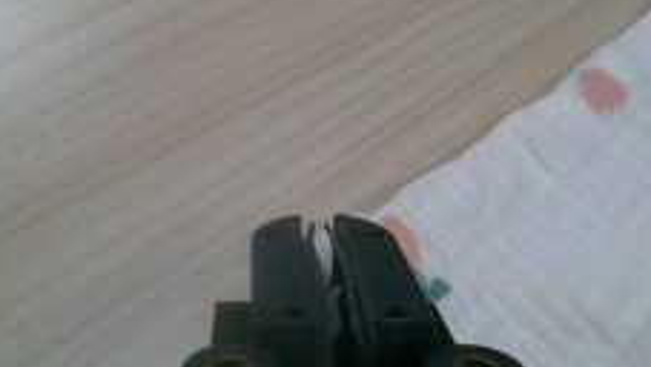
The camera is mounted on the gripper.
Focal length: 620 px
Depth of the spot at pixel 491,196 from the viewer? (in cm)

16.0cm.

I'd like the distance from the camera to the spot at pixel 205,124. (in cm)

15.3cm.

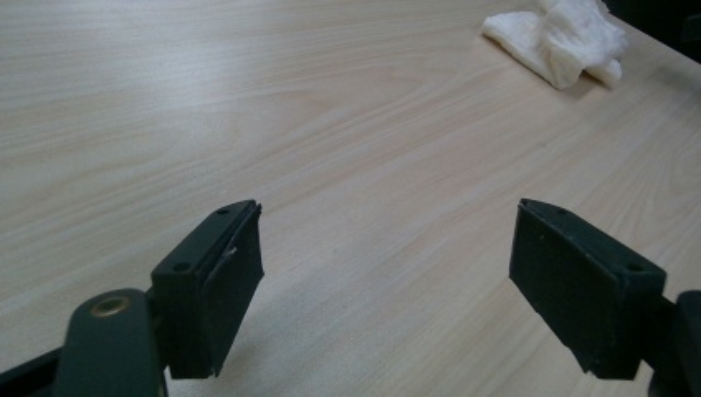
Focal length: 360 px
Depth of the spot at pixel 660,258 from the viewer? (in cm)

20.7cm.

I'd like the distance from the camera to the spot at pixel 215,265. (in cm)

7.1cm.

